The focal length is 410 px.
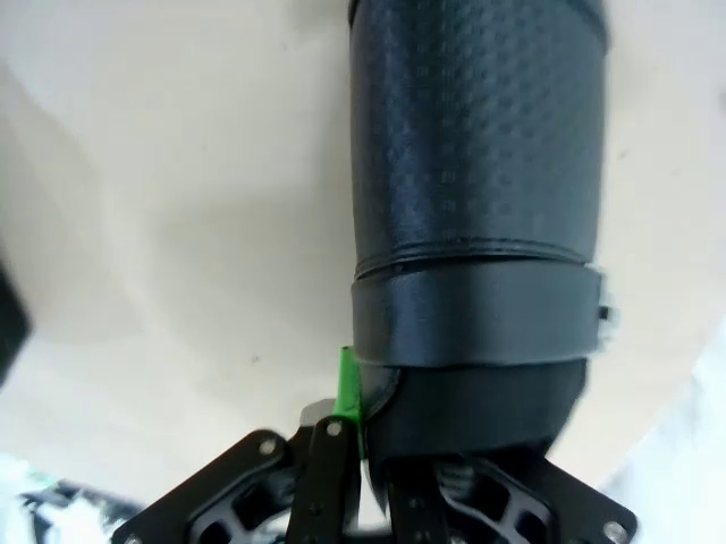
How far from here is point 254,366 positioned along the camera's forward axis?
228 mm

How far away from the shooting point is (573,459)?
288 mm

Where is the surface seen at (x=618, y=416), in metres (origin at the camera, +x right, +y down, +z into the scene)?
(0.188, 0.099, 0.252)

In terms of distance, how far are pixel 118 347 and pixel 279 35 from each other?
20.6 centimetres

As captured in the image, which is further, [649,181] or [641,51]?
[649,181]

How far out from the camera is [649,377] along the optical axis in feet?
0.74

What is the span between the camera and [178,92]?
5.40 inches

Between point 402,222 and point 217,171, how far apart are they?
0.340 ft

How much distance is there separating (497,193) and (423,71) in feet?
0.10

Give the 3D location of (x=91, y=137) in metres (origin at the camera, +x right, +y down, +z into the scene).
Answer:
(-0.121, -0.064, 0.147)

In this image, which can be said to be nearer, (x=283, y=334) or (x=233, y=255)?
(x=233, y=255)

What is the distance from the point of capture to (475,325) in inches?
3.22

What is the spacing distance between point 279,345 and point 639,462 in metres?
1.77

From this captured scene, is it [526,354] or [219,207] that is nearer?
[526,354]

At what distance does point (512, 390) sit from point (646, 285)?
0.15m

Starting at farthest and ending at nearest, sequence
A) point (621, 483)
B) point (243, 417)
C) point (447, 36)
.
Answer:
point (621, 483) → point (243, 417) → point (447, 36)

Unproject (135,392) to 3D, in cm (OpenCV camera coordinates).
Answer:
(-16.2, 7.9, 25.4)

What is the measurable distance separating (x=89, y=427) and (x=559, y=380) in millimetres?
380

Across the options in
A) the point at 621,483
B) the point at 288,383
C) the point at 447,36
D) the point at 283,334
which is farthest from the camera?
the point at 621,483

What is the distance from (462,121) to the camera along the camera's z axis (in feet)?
0.26

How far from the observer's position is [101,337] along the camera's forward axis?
0.22m

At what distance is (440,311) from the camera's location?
8.4cm

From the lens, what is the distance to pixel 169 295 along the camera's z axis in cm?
19.9
